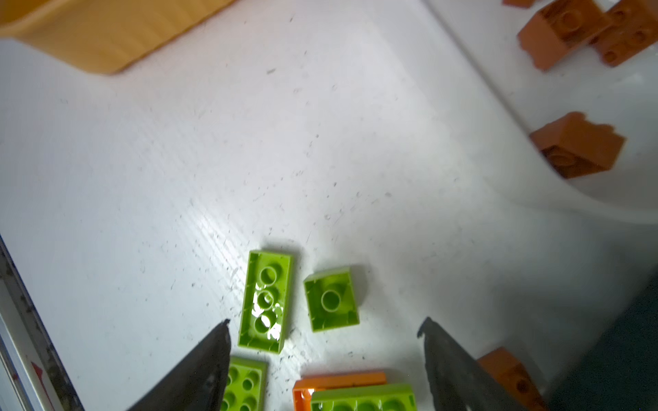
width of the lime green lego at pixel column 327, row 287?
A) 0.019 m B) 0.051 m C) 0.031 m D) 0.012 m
C) 0.031 m
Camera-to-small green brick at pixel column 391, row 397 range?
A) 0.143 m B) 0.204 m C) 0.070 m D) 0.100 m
A) 0.143 m
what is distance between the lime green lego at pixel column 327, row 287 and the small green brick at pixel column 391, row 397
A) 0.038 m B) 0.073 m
B) 0.073 m
